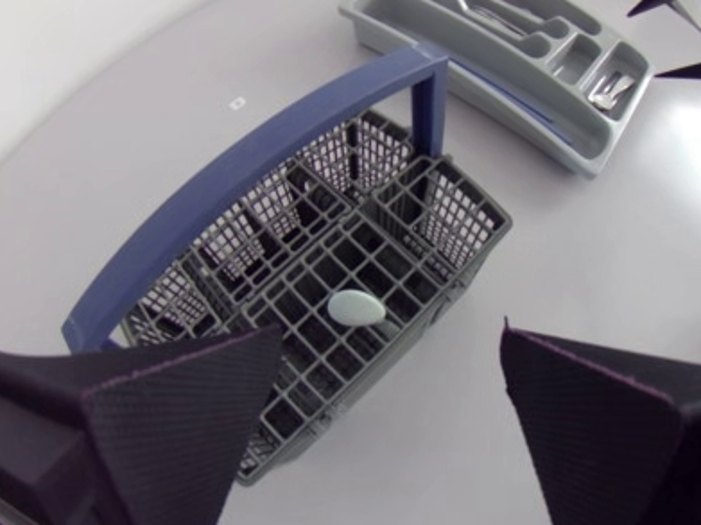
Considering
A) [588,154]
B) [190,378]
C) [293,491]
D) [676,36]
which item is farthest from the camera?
[676,36]

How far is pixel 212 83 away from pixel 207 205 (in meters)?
0.407

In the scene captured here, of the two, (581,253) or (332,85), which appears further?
(581,253)

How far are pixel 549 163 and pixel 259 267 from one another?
0.319 meters

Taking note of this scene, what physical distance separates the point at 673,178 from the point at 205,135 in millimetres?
556

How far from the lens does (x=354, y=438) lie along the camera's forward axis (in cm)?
29.9

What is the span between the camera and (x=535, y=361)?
8.1 cm

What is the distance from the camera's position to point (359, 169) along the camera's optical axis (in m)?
0.276

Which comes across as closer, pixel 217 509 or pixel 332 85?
pixel 217 509

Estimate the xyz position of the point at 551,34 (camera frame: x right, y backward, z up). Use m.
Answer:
(0.265, -0.437, 0.307)

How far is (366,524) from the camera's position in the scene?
10.68 inches

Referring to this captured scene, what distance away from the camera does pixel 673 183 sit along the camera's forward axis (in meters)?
0.364

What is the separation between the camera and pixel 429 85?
0.184m

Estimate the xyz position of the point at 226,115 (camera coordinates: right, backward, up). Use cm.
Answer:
(-14.7, -43.4, 16.6)

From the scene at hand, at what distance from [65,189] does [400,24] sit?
48.6 centimetres

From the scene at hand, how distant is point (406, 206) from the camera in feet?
0.803

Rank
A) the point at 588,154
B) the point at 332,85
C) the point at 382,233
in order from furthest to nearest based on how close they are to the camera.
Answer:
the point at 588,154 > the point at 382,233 > the point at 332,85

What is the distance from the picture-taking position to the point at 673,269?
0.326m

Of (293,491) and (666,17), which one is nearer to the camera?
(293,491)

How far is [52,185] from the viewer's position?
420 mm

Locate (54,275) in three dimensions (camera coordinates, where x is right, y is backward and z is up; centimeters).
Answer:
(-33.6, -37.1, -2.1)

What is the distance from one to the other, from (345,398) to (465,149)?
0.289 meters

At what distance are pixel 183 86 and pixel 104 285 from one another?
0.428 metres
